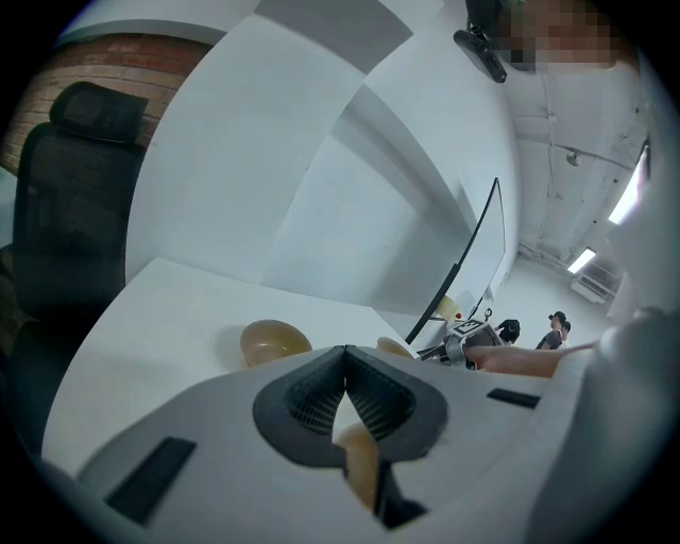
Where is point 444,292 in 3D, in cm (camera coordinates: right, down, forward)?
(52.6, 11.9, 73.9)

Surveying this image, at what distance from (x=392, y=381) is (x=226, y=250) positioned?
0.459 metres

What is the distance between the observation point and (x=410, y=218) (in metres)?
0.857

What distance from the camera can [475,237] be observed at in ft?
2.274

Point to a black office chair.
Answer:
(81, 181)

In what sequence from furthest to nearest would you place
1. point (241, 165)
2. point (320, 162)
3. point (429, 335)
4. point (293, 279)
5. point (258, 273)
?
1. point (429, 335)
2. point (293, 279)
3. point (320, 162)
4. point (258, 273)
5. point (241, 165)

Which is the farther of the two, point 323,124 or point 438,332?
point 438,332

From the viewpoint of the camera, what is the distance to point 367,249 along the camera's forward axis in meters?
0.812

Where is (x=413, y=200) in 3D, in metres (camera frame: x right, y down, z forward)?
(0.398, -0.387, 0.810)

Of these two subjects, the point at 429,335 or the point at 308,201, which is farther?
the point at 429,335

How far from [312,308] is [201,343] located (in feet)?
1.076

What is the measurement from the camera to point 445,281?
29.32 inches

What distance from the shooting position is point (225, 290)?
0.344 m

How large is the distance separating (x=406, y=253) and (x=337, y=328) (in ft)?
2.348

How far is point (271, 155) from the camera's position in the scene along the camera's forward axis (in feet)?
1.054

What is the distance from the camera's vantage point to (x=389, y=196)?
0.732m

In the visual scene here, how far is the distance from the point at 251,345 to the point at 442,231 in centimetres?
127.2

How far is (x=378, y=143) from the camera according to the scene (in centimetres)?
58.9
